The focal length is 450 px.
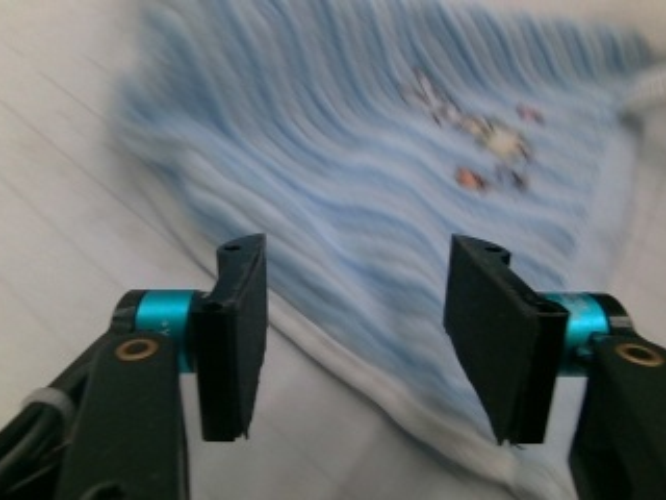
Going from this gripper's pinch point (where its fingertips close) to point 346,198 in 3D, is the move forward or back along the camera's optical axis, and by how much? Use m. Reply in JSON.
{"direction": "forward", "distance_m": 0.044}

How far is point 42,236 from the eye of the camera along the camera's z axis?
12.8 cm

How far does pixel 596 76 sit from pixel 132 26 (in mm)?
242

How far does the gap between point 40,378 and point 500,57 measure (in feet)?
0.765

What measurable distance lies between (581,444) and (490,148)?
0.145 m

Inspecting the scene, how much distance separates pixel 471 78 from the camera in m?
0.220

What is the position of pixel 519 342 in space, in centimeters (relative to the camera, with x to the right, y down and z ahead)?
(3.0, 1.5, 7.3)

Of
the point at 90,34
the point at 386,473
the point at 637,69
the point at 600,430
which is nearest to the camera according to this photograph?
the point at 600,430

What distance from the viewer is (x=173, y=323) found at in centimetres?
7.1

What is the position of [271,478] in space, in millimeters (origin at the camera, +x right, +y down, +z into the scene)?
(-14, 52, 101)

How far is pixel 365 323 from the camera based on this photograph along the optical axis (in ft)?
0.388

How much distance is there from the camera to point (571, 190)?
7.50 inches

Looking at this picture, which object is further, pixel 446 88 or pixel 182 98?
pixel 446 88

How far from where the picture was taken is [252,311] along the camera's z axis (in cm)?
8.2

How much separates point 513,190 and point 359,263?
0.084m

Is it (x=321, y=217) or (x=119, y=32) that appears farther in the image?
(x=119, y=32)

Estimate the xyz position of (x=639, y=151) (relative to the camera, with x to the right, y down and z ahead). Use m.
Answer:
(0.148, -0.048, 0.222)

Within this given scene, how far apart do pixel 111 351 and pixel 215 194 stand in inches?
3.21

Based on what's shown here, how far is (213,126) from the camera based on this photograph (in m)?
0.156

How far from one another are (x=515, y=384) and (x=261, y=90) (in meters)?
0.131

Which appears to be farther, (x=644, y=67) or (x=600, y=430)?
(x=644, y=67)

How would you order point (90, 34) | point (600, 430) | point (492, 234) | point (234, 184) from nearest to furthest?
1. point (600, 430)
2. point (234, 184)
3. point (492, 234)
4. point (90, 34)

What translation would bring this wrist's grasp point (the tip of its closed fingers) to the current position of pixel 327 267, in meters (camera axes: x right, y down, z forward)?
(-0.007, -0.001, 0.011)

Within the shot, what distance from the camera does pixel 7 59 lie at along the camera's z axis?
0.565 feet

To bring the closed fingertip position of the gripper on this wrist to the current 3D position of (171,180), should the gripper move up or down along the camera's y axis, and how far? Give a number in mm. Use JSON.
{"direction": "up", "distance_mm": 30}

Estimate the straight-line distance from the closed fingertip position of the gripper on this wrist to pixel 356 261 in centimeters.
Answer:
2.0

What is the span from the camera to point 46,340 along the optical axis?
0.110 m
